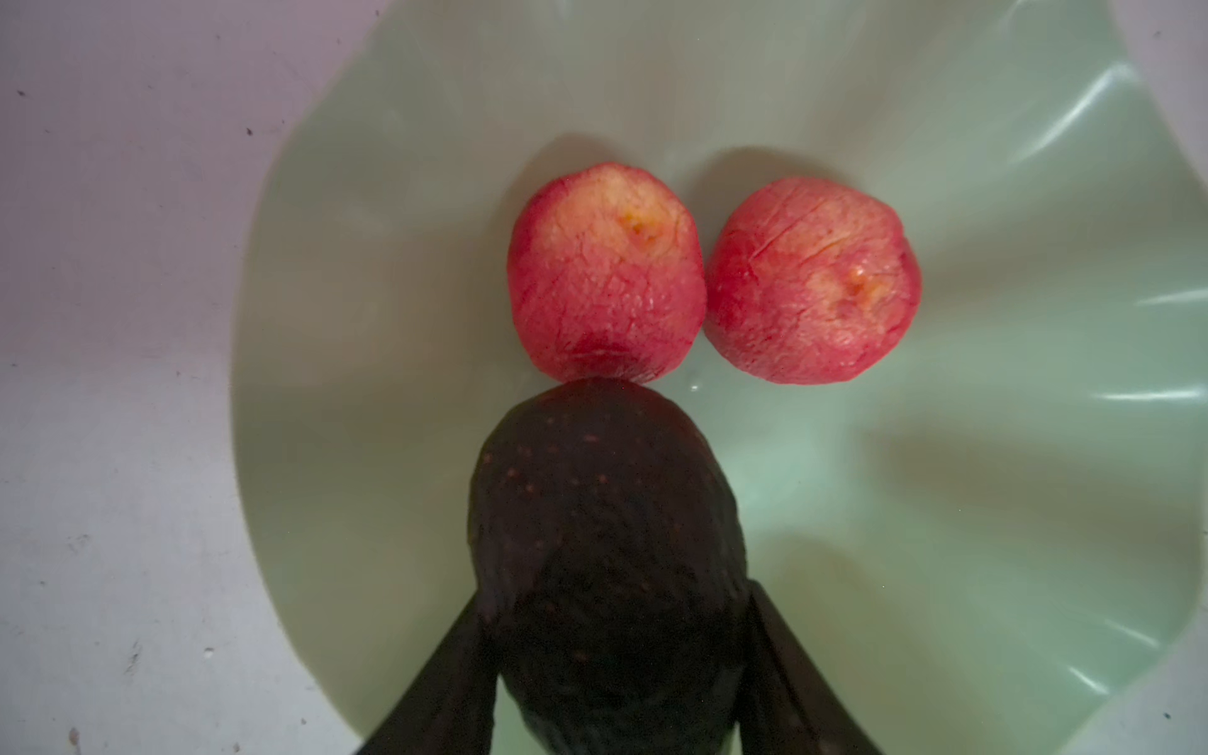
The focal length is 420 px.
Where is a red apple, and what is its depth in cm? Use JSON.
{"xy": [811, 274], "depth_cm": 10.1}
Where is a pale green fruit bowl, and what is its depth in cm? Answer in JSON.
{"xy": [971, 496], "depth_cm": 12.6}
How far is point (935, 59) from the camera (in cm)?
10.3
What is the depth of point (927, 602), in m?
0.13
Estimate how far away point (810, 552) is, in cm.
14.7
